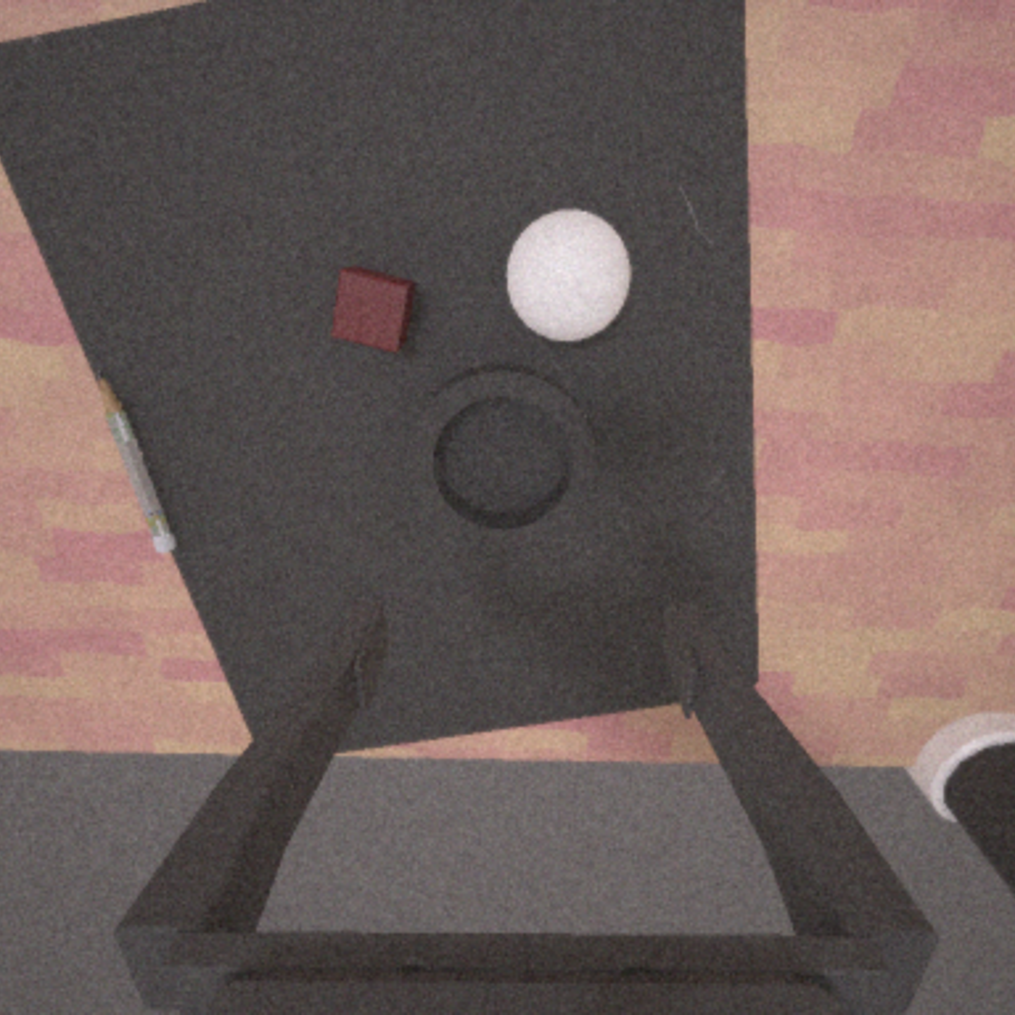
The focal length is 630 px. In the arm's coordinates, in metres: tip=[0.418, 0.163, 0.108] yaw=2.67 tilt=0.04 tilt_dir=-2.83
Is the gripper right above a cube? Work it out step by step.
Cube: at (374, 307)
Going straight down, the gripper lands at: (517, 448)
Gap right in the picture ≈ -0.069 m
Gap up in the picture ≈ 0.080 m
Picture right, in the arm's axes = (cos(yaw), sin(yaw)) = (cos(2.67), sin(2.67)) = (-0.891, 0.454)
Picture up, in the arm's axes = (-sin(yaw), cos(yaw)) = (-0.454, -0.891)
Move = gap right × picture right + gap up × picture up = -0.069 × (-0.891, 0.454) + 0.080 × (-0.454, -0.891) = (0.025, -0.103) m
New position = tip + move = (0.418, 0.163) + (0.025, -0.103) = (0.443, 0.060) m
Distance to move = √(0.025² + (-0.103)²) = 0.106 m
Lined up (within 0.02 m)? 0.106 ≥ 0.02, so no
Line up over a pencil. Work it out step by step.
Pencil: at (136, 469)
Going straight down, the gripper lands at: (517, 448)
Gap right in the picture ≈ -0.214 m
Gap up in the picture ≈ -0.008 m
Picture right, in the arm's axes = (cos(yaw), sin(yaw)) = (cos(2.67), sin(2.67)) = (-0.891, 0.454)
Picture up, in the arm's axes = (-sin(yaw), cos(yaw)) = (-0.454, -0.891)
Move = gap right × picture right + gap up × picture up = -0.214 × (-0.891, 0.454) + (-0.008) × (-0.454, -0.891) = (0.194, -0.090) m
New position = tip + move = (0.418, 0.163) + (0.194, -0.090) = (0.612, 0.073) m
Distance to move = √(0.194² + (-0.090)²) = 0.214 m
Lined up before the move (within 0.02 m)? 0.214 ≥ 0.02, so no
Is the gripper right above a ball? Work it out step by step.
Ball: at (569, 276)
Going straight down, the gripper lands at: (517, 448)
Gap right in the picture ≈ 0.022 m
Gap up in the picture ≈ 0.096 m
Picture right, in the arm's axes = (cos(yaw), sin(yaw)) = (cos(2.67), sin(2.67)) = (-0.891, 0.454)
Picture up, in the arm's axes = (-sin(yaw), cos(yaw)) = (-0.454, -0.891)
Move = gap right × picture right + gap up × picture up = 0.022 × (-0.891, 0.454) + 0.096 × (-0.454, -0.891) = (-0.063, -0.076) m
New position = tip + move = (0.418, 0.163) + (-0.063, -0.076) = (0.355, 0.087) m
Distance to move = √((-0.063)² + (-0.076)²) = 0.099 m
Lined up (within 0.02 m)? 0.099 ≥ 0.02, so no
